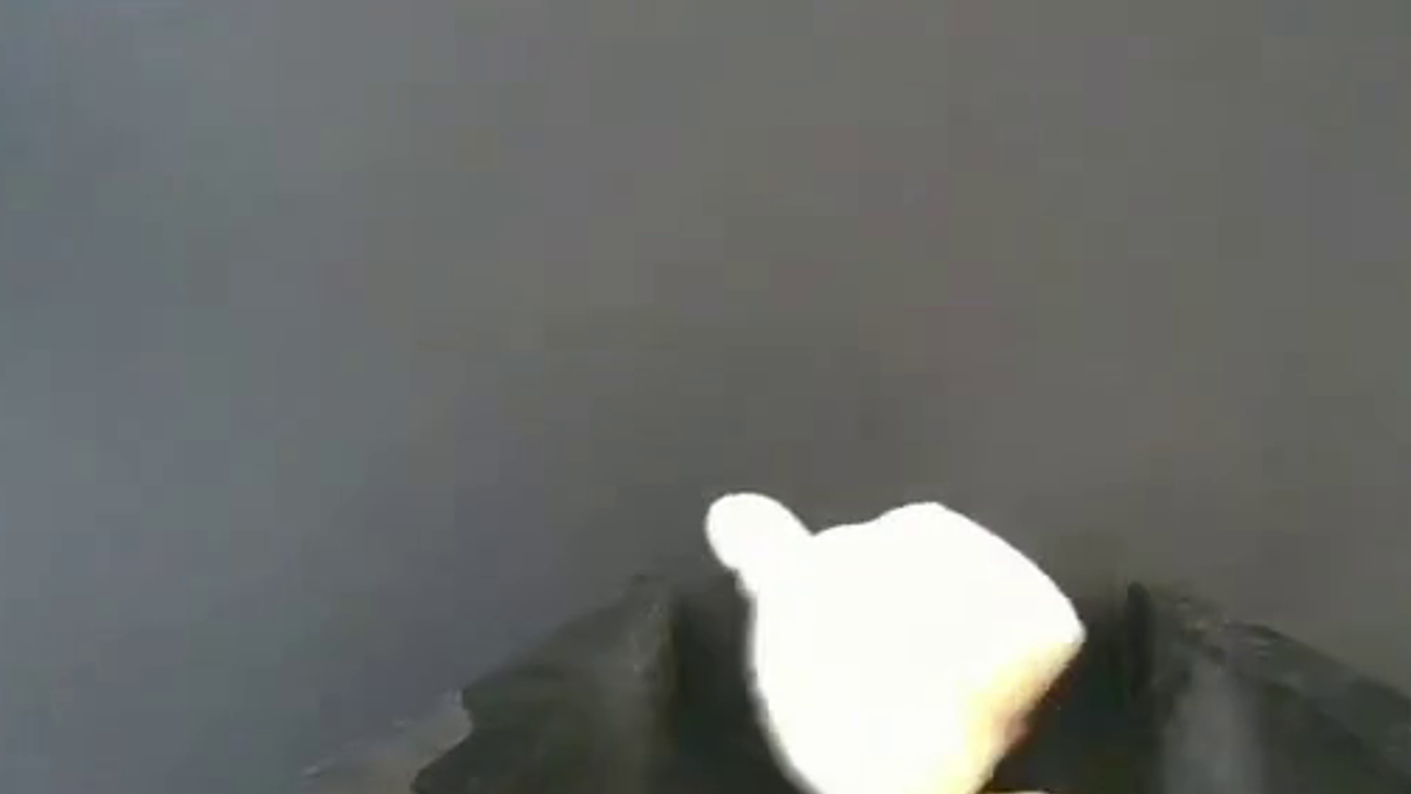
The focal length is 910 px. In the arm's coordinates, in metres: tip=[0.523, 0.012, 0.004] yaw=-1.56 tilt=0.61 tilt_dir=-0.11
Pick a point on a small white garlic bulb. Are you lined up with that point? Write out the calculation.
Small white garlic bulb: pixel (899, 660)
Where the gripper would land if lowered vertically: (905, 620)
Error right in the image ~ -0.003 m
Error up in the image ~ -0.005 m
Image right, in the arm's axes = (cos(yaw), sin(yaw)) = (cos(-1.56), sin(-1.56)) = (0.011, -1.000)
Image up, in the arm's axes = (-sin(yaw), cos(yaw)) = (1.000, 0.011)
Move = error right * image right + error up * image up = -0.003 * (0.011, -1.000) + (-0.005) * (1.000, 0.011) = (-0.005, 0.003) m
New position = tip + move = (0.523, 0.012) + (-0.005, 0.003) = (0.518, 0.015) m
Length of the move = sqrt((-0.005)**2 + 0.003**2) = 0.006 m
Lined up (within 0.02 m)? 0.006 < 0.02, so yes
